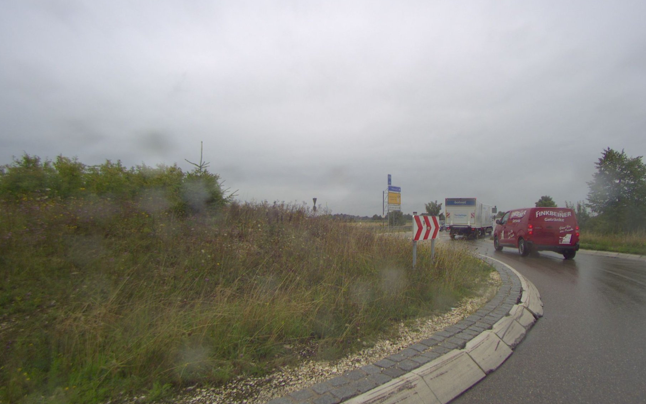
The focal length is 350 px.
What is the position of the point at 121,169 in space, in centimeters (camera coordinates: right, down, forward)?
(-687, -106, 1204)

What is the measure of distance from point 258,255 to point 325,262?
131cm

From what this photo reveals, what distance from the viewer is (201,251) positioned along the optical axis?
5.50 meters

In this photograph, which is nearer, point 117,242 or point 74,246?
point 74,246

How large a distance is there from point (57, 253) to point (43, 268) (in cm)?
32

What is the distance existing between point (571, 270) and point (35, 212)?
1572cm

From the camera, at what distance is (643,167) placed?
23.6 meters

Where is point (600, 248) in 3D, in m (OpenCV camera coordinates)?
(12.41, 2.00, 15.48)

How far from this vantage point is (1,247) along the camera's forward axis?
5.12 metres

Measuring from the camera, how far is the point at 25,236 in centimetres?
508

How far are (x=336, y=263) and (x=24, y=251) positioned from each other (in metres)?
4.77

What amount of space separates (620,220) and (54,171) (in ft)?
105

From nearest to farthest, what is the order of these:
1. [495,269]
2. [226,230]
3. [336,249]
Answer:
1. [226,230]
2. [336,249]
3. [495,269]

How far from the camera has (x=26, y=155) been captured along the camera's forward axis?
10.6 metres

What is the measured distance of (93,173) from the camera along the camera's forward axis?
9878 mm

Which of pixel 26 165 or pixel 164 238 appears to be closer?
pixel 164 238

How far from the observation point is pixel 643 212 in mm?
22678

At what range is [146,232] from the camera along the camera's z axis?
6475 mm

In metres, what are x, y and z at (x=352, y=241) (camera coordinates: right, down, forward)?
(0.70, 0.91, 8.40)

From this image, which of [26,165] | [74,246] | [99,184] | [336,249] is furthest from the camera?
[26,165]

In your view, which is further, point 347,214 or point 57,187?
point 347,214

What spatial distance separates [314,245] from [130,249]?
313cm

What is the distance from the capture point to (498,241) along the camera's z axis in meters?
16.7
